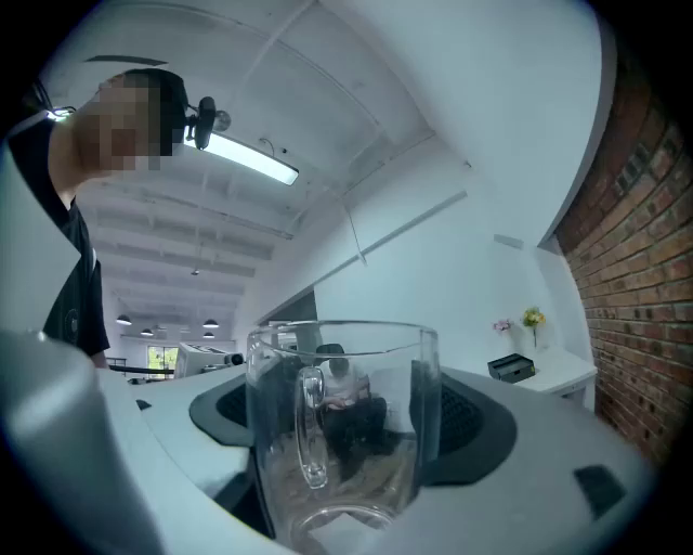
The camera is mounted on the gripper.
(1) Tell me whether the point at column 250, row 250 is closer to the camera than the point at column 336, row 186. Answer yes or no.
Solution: no
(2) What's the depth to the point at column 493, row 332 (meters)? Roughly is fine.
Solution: 0.9 metres
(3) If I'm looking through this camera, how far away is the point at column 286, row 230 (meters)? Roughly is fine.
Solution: 2.9 metres
